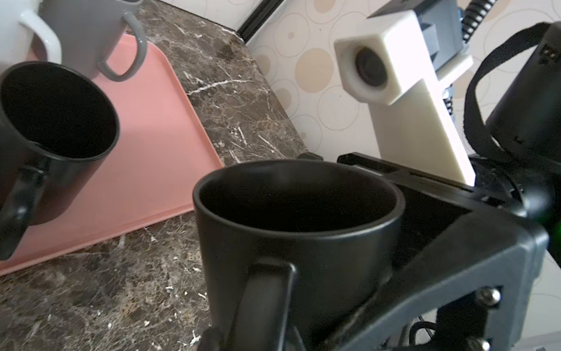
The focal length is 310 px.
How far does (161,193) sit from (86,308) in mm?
141

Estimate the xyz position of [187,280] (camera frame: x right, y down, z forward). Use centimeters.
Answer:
(-10.2, 10.6, 33.1)

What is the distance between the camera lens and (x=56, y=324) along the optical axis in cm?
22.4

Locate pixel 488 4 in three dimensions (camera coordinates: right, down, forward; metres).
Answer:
(0.093, -0.073, 0.150)

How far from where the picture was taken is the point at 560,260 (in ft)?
0.71

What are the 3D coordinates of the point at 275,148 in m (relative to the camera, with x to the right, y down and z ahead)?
(-0.013, -0.052, 0.641)

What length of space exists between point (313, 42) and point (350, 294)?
30.61 inches

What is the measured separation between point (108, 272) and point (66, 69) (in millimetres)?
166

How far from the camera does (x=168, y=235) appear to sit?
1.115 ft

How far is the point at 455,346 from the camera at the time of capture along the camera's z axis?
0.13 m

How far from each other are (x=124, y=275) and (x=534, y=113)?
0.32m

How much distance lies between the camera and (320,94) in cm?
80.5

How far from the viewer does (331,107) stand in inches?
31.45

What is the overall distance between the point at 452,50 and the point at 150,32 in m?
0.50

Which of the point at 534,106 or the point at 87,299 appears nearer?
the point at 534,106

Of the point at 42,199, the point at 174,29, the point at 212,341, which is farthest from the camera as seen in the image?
the point at 174,29

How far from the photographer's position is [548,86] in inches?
6.55

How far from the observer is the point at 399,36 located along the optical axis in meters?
0.13

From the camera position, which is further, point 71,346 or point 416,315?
point 71,346

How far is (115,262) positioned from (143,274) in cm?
2.9

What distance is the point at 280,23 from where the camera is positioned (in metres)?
0.83

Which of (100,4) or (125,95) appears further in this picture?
(125,95)

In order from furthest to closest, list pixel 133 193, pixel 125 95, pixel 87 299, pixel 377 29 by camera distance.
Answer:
pixel 125 95
pixel 133 193
pixel 87 299
pixel 377 29
